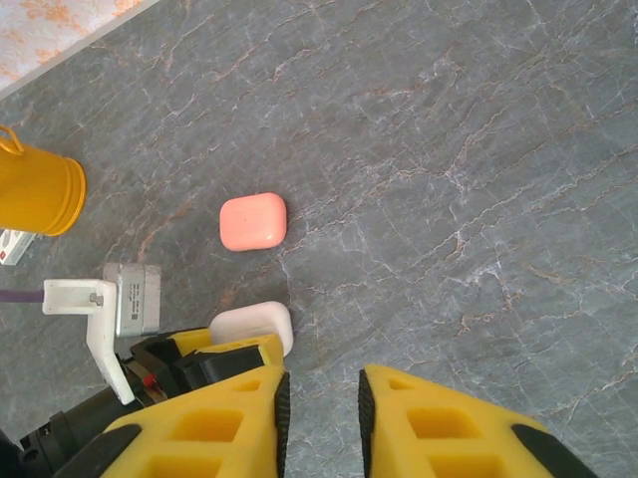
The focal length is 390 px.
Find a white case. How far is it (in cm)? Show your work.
Pixel: (254, 324)
Endpoints: (214, 317), (292, 330)
Size in pixels = sqrt((292 - 214)^2 + (330 - 317)^2) = 79 px
True size ≈ 5.9 cm
Depth = focal length * true size / size in pixels = 390 * 5.9 / 79 = 29.1 cm
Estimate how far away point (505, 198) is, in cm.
26.0
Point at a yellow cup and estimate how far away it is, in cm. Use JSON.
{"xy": [35, 189], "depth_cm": 38.3}
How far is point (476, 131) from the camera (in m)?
0.274
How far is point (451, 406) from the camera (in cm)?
6.9
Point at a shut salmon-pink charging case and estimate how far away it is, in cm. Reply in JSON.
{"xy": [253, 221], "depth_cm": 31.2}
